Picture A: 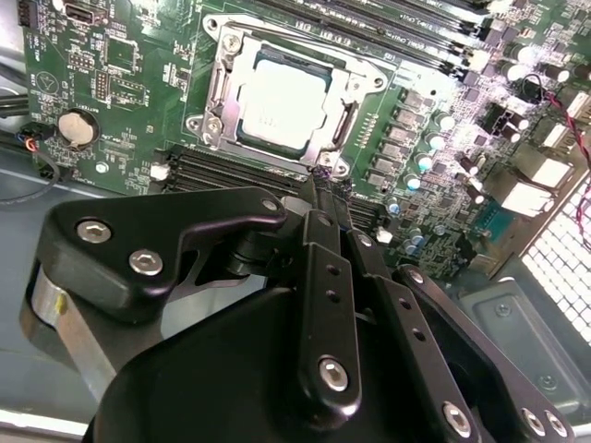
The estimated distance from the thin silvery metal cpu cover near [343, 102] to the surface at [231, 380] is 6.9 in.
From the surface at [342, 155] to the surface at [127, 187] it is 5.6 in.
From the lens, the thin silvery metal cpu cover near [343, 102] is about 8.1 in away.
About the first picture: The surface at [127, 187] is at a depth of 9.5 in.
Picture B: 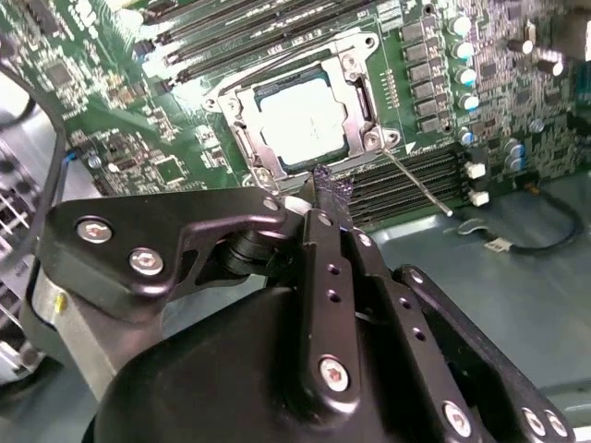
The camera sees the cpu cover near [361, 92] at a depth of 8.0 in.
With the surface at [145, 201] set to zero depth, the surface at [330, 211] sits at 1.8 in.
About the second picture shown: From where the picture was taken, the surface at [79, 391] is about 9.2 in away.
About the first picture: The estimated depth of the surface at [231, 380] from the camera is 2.4 in.
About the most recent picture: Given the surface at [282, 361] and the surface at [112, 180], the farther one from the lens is the surface at [112, 180].
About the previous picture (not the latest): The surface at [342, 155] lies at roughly 8.9 in from the camera.
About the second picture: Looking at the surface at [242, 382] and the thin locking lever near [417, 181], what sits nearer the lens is the surface at [242, 382].
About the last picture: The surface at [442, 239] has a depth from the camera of 9.2 in.
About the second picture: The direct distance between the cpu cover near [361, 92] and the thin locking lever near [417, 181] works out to 2.6 in.
